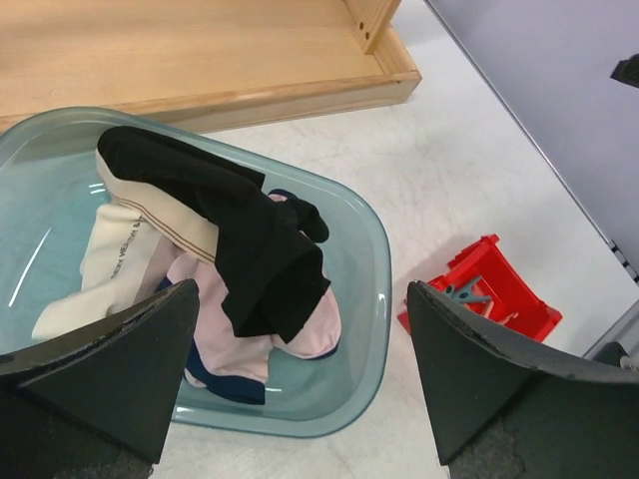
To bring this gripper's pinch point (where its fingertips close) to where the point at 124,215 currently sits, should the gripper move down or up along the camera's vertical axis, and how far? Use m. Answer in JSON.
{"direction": "up", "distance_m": 0.045}

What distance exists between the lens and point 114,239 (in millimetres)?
376

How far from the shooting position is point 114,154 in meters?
0.355

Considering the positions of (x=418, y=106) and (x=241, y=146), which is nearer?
(x=241, y=146)

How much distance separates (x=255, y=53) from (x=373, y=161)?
224 mm

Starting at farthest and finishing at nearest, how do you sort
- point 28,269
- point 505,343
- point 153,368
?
point 28,269 → point 153,368 → point 505,343

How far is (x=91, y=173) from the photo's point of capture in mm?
388

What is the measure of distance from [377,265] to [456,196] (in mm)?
252

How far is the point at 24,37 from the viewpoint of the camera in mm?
440

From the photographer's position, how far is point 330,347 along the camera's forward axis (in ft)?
1.278

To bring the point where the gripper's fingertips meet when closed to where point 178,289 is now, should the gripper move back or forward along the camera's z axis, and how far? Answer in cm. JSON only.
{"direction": "back", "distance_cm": 1.9}

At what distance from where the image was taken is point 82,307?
0.312 metres

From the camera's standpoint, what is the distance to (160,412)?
11.5cm

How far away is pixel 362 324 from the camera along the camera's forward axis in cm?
37.3

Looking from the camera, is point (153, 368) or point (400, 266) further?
point (400, 266)

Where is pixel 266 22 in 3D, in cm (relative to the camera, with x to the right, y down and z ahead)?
(-7.6, -32.7, 57.5)

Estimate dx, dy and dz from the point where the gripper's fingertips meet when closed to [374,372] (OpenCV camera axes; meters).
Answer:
(0.054, 0.093, 0.185)

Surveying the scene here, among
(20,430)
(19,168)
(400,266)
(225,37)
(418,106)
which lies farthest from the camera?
(418,106)

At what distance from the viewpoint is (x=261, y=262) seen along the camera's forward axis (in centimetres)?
28.5

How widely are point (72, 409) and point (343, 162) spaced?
1.579 feet

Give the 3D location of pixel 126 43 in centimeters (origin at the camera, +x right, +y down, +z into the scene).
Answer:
(-23.7, -24.9, 48.2)

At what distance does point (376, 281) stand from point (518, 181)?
0.392 meters

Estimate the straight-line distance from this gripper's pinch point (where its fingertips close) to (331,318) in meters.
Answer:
0.258

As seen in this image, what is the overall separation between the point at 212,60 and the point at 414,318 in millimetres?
492

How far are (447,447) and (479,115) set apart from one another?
66.3cm

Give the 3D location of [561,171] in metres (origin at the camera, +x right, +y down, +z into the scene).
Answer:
(0.452, -0.135, 0.720)
